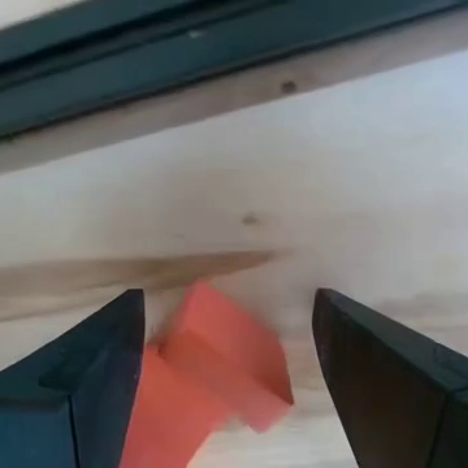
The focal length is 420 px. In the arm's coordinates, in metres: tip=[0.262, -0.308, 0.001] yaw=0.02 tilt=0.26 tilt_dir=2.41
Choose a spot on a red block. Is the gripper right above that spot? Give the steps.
Red block: at (203, 372)
Going straight down, the gripper lands at: (232, 308)
Error right in the image ~ -0.006 m
Error up in the image ~ -0.012 m
Image right, in the arm's axes = (cos(yaw), sin(yaw)) = (cos(0.02), sin(0.02)) = (1.000, 0.020)
Image up, in the arm's axes = (-sin(yaw), cos(yaw)) = (-0.020, 1.000)
Move = error right * image right + error up * image up = -0.006 * (1.000, 0.020) + (-0.012) * (-0.020, 1.000) = (-0.006, -0.012) m
New position = tip + move = (0.262, -0.308) + (-0.006, -0.012) = (0.256, -0.320) m
Length of the move = sqrt((-0.006)**2 + (-0.012)**2) = 0.013 m
Lined up (within 0.02 m)? 0.013 < 0.02, so yes
